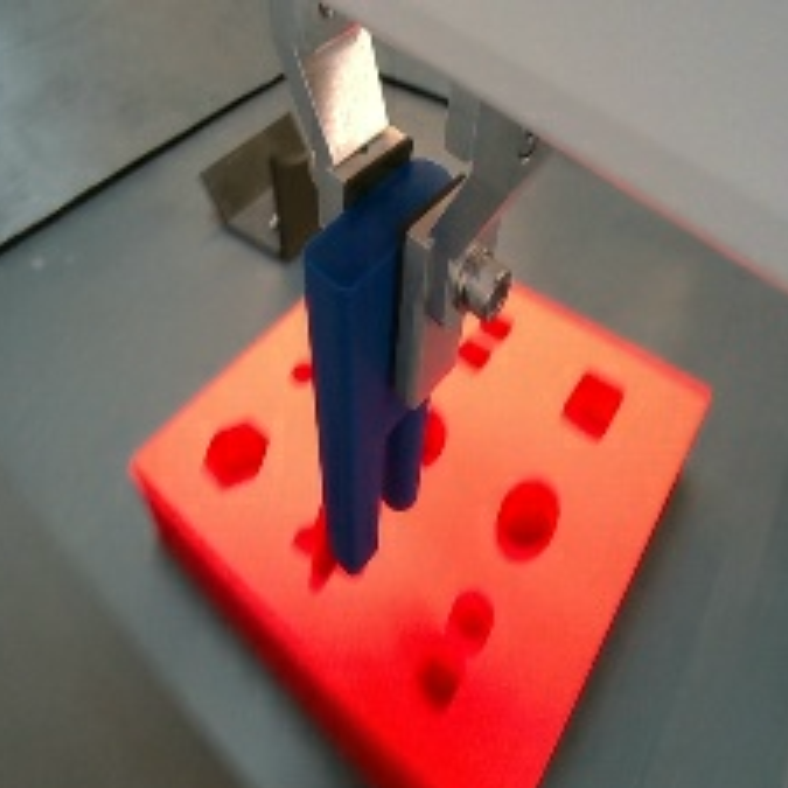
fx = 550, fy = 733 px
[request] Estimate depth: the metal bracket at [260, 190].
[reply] 0.529 meters.
